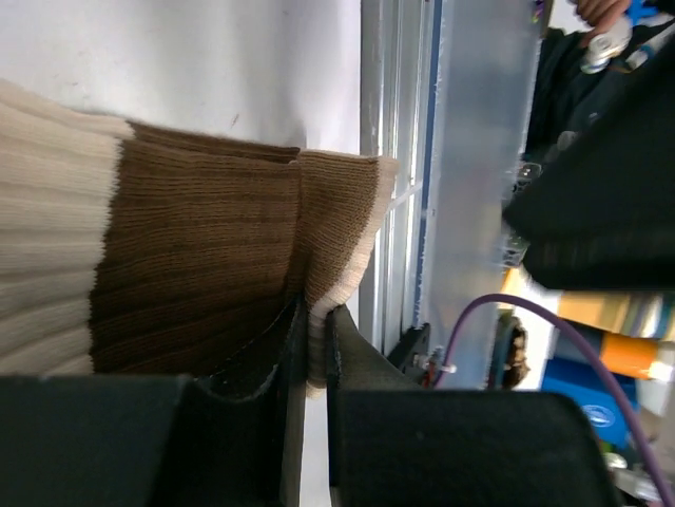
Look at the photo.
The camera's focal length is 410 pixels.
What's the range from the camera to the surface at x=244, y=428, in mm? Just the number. 48
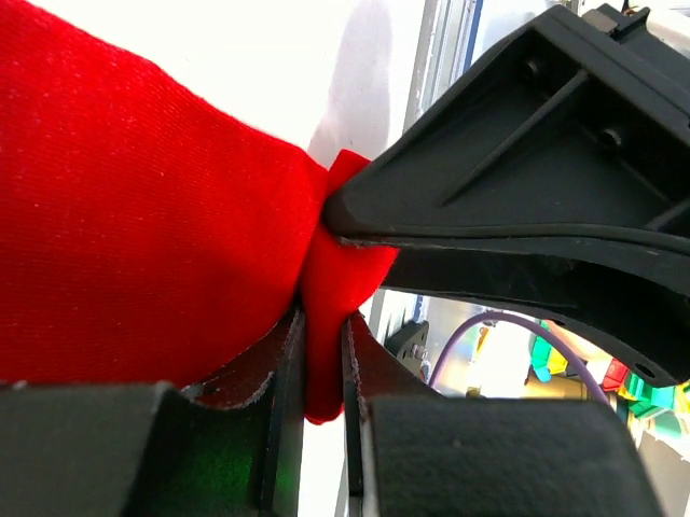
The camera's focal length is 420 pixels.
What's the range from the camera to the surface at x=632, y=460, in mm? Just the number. 30
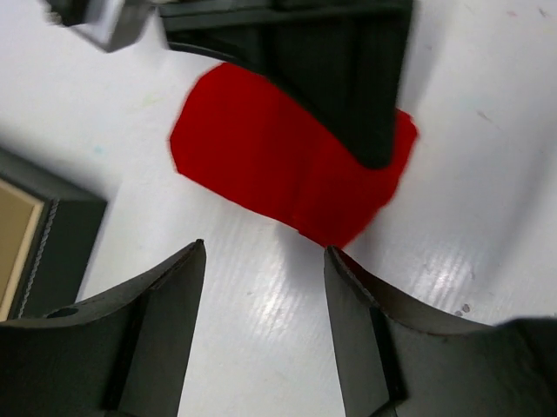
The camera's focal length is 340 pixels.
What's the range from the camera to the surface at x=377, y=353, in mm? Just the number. 70
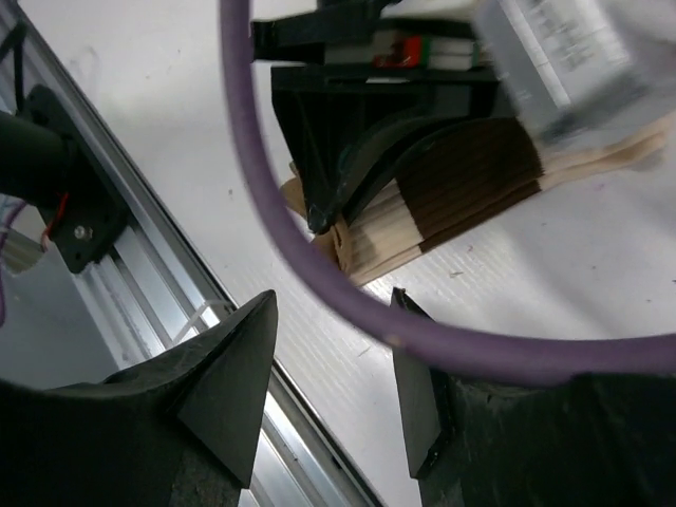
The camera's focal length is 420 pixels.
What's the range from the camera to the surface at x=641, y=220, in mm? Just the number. 182
